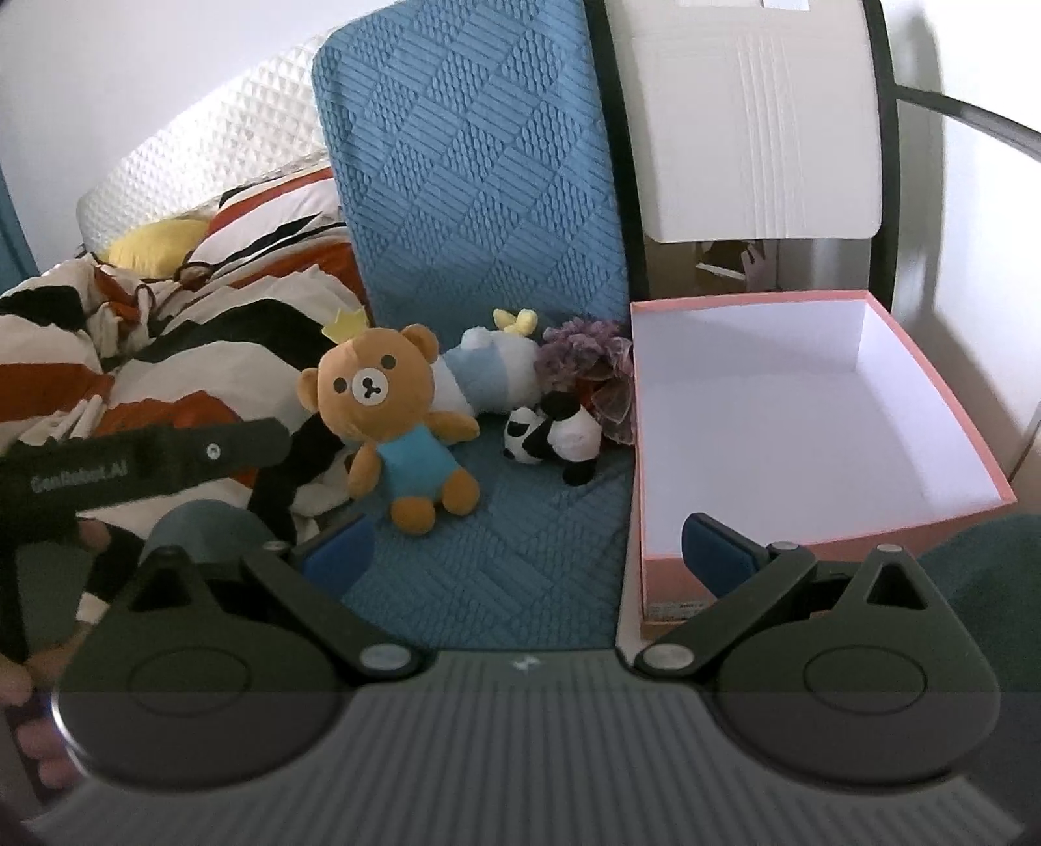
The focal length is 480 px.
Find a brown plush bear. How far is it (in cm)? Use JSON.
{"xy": [370, 389], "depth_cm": 41.5}
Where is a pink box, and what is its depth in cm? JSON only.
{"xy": [797, 415], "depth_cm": 49.0}
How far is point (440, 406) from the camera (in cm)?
50.6
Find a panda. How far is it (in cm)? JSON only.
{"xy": [561, 430], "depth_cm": 47.5}
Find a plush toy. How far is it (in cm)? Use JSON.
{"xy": [486, 374], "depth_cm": 52.9}
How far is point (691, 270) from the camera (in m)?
1.08
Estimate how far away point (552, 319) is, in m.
0.56
